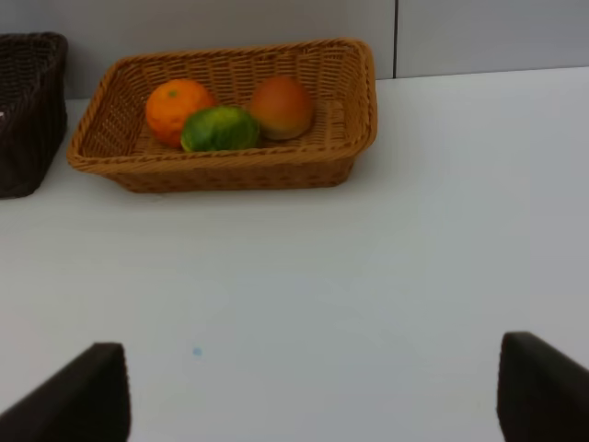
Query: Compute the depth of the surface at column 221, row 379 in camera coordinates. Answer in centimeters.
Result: I'd estimate 38.6 centimeters.
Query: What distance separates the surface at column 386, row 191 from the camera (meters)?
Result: Maybe 0.498 meters.
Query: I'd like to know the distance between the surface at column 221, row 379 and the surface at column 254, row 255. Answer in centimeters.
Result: About 11.2 centimeters.
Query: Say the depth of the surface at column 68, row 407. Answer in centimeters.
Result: Approximately 9.3 centimeters.
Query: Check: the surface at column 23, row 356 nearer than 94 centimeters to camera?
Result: Yes
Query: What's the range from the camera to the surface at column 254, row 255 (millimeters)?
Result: About 461 millimeters from the camera.
